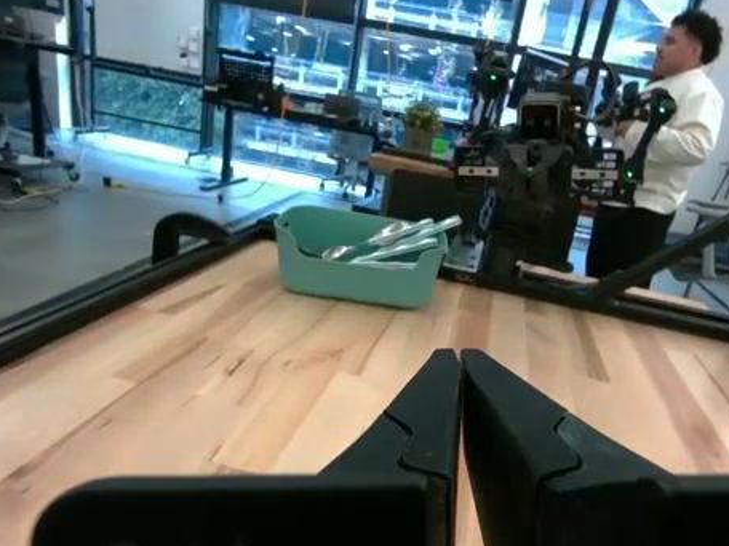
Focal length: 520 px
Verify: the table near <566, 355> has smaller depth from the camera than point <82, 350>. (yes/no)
no
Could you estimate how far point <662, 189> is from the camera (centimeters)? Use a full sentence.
The depth of point <662, 189> is 192.9 cm.
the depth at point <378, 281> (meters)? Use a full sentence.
Along the camera's viewing axis, point <378, 281> is 0.605 m out.
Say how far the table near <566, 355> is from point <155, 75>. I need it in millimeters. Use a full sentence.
The actual distance between the table near <566, 355> and point <155, 75> is close to 4661 mm.
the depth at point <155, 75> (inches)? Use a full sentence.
From the lens, point <155, 75> is about 174.8 in away.
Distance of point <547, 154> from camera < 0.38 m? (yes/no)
no
